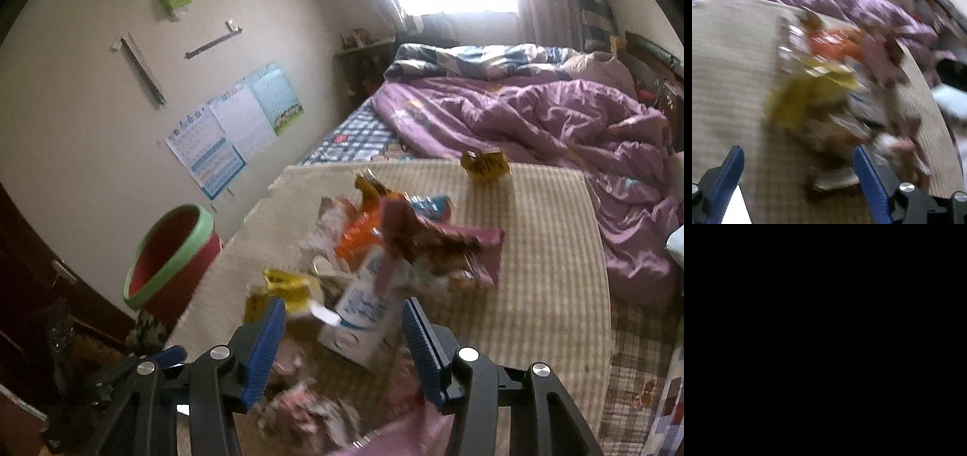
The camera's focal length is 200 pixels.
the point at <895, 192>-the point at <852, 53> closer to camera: point at <895, 192>
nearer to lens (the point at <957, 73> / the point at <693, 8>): point at <957, 73>
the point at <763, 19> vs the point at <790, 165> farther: point at <763, 19>
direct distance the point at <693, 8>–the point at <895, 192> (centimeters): 39.6
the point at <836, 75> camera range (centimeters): 19.9
